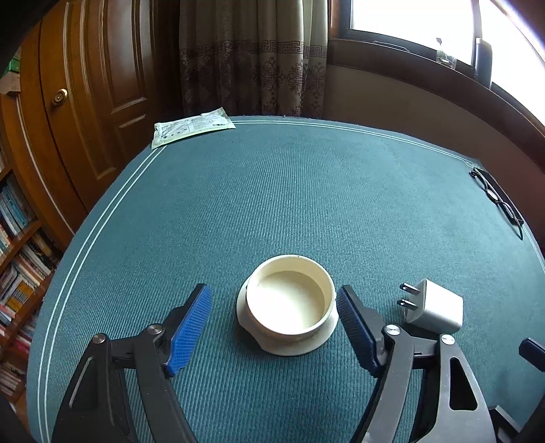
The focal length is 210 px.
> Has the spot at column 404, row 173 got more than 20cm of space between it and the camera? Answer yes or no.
Yes
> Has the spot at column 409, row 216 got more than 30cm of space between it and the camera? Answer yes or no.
No
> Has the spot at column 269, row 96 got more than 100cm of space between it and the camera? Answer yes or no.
No
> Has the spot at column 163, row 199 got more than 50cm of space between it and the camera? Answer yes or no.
No
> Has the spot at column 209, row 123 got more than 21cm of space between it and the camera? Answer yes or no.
Yes
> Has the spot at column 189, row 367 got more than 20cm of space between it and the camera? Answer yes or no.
No
